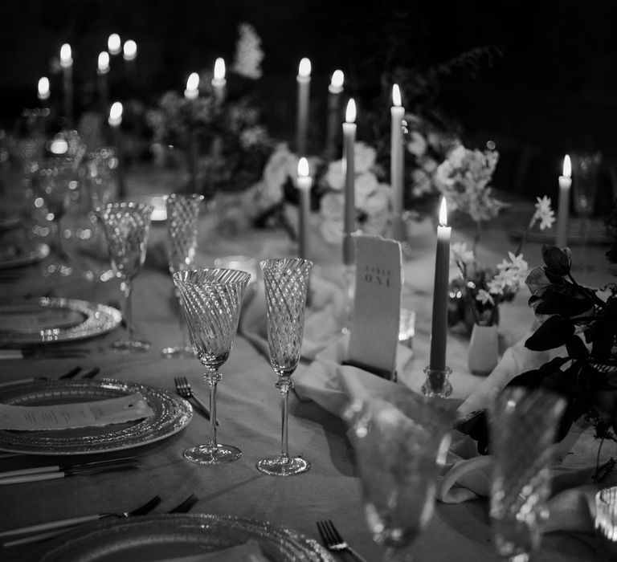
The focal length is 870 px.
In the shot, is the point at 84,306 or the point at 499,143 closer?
the point at 84,306

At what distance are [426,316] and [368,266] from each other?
514mm

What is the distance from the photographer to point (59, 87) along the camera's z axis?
5.32 m

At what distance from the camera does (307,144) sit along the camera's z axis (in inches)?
112

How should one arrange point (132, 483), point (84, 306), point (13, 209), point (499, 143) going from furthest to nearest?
point (499, 143)
point (13, 209)
point (84, 306)
point (132, 483)

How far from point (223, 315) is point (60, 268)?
151 centimetres

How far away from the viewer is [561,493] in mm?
1180

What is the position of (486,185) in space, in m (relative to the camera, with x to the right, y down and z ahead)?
(0.39, -0.21, 1.90)

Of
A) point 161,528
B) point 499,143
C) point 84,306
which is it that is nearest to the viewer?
point 161,528

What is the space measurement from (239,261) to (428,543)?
1.50 meters

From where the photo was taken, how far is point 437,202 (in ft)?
8.12

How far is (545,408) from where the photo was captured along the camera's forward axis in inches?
33.0

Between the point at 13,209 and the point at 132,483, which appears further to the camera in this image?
the point at 13,209

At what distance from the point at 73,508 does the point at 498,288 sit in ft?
2.85

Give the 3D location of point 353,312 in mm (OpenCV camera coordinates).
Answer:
(90, 64, 1762)

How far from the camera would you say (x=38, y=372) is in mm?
1797

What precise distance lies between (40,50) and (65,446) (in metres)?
8.04

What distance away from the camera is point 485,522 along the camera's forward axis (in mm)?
1190

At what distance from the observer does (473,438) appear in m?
1.26

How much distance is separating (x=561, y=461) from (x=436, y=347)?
0.28m

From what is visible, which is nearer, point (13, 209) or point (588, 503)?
point (588, 503)

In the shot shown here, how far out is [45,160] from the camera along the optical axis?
3.32 m

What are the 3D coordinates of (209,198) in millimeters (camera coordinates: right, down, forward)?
(-350, -290, 3064)
